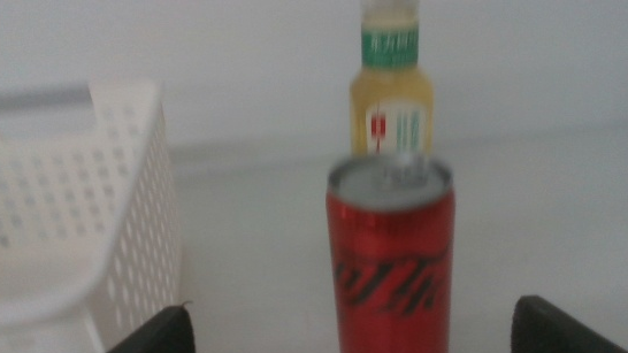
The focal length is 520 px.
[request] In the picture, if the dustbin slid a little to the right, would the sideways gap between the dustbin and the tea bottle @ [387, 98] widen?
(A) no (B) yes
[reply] (A)
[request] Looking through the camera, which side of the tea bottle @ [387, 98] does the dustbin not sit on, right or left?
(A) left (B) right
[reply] (B)
